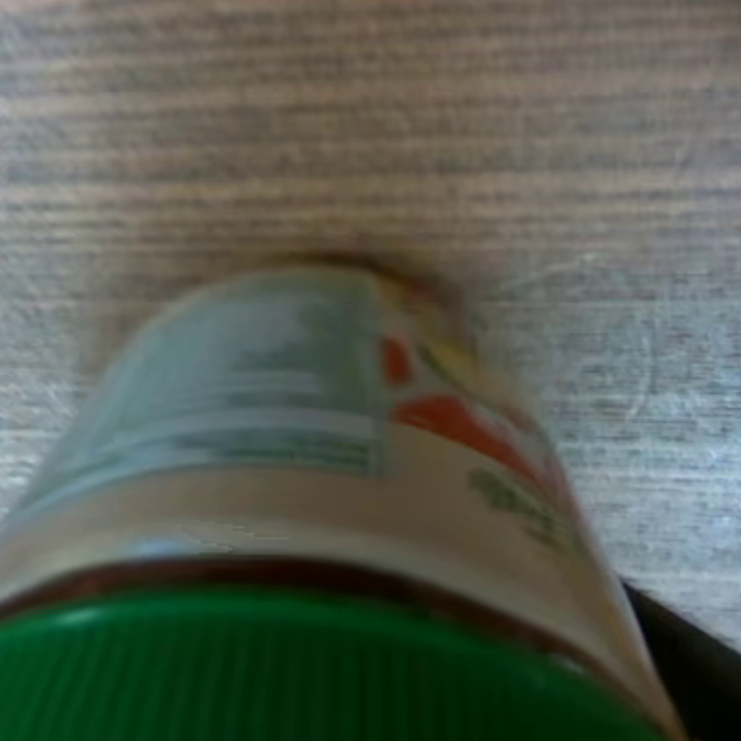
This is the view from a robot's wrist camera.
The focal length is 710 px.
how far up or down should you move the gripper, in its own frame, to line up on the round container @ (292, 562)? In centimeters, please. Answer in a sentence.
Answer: Looking through the wrist camera, the vertical separation between the gripper's forward line and the round container is 3.4 cm up.
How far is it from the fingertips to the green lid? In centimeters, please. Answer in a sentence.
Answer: The gap from the gripper tips to the green lid is around 4.9 cm.
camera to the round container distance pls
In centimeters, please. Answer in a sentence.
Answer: The depth of the round container is 5.3 cm.
